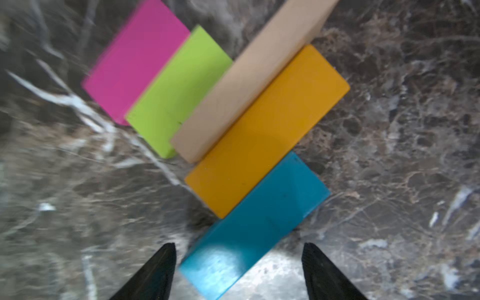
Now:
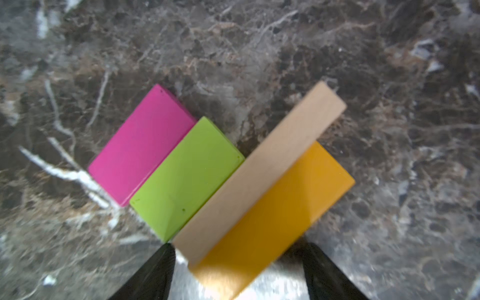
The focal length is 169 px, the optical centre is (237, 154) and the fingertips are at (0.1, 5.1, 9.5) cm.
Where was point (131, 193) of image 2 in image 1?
[127, 108]
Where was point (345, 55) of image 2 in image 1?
out of view
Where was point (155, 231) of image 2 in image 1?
[151, 149]
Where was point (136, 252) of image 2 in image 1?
[131, 176]
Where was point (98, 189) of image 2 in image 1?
[92, 113]
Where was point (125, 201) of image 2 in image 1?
[121, 116]
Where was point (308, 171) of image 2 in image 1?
[303, 75]
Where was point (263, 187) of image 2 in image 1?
[260, 78]
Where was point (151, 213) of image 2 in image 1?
[147, 128]
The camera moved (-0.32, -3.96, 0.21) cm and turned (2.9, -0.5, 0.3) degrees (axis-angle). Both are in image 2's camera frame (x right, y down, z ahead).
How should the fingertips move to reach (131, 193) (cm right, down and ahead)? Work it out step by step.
In image 1: (127, 108)
Lens distortion: small
Corrected for the turn = (127, 108) rotated by (-2.9, 0.5, -0.3) degrees = (130, 118)
Disparity in y = 118 − 193 = -75 px
Pixels from centre = 118 − 154 = -36 px
Depth = (focal length × move down − pixels from centre × move ahead) / disparity = (169 × (-3.96) − (-36) × 0.21) / (-75) = (-669.24 − (-7.56)) / (-75) = -661.68 / (-75) = 8.8 cm
Right of the camera = (x − centre x) × depth / focal length = (131 − 237) × 8.8 / 169 = -5.5 cm
Down from the camera = (y − centre y) × depth / focal length = (193 − 154) × 8.8 / 169 = 2.0 cm
Offset = (right, down, depth) − fingertips = (-5.5, 2.0, 8.8) − (0.1, 5.1, 9.5) = (-5.6, -3.1, -0.7) cm
Between the fingers? no
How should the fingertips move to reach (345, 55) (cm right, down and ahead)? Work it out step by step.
In image 1: out of view, so can't triangulate
Estimated depth ≈ 9.3 cm
Right of the camera ≈ 6.0 cm
Down from the camera ≈ -5.1 cm
Offset = (right, down, depth) − fingertips = (6.0, -5.1, 9.3) − (0.1, 5.1, 9.5) = (5.9, -10.2, -0.2) cm
Between the fingers? no
